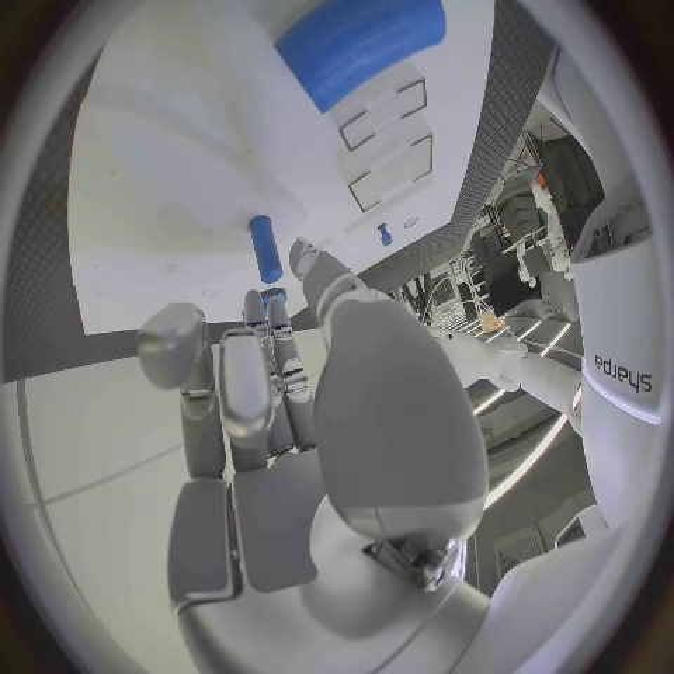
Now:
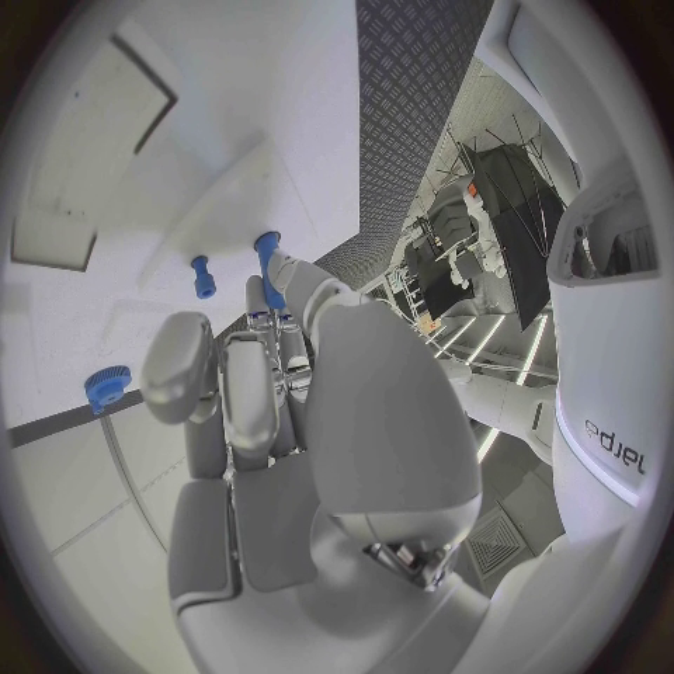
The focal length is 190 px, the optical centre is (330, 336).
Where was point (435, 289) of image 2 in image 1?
[501, 285]
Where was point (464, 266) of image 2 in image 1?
[532, 262]
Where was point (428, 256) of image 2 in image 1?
[496, 247]
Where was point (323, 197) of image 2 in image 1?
[440, 187]
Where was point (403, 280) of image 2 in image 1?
[468, 270]
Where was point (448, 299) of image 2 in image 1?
[514, 297]
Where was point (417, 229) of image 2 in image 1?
[485, 217]
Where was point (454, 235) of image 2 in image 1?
[522, 227]
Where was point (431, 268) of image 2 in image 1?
[498, 261]
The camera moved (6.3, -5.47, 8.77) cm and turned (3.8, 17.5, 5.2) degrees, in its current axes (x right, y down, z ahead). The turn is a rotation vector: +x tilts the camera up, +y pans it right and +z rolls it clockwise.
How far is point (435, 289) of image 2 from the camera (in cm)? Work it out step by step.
Match in image 1: (501, 285)
Lens distortion: too large to triangulate
Estimated depth ~ 233.1 cm
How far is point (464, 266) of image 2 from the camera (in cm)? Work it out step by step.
Match in image 1: (532, 262)
Lens distortion: too large to triangulate
Estimated depth ~ 172.0 cm
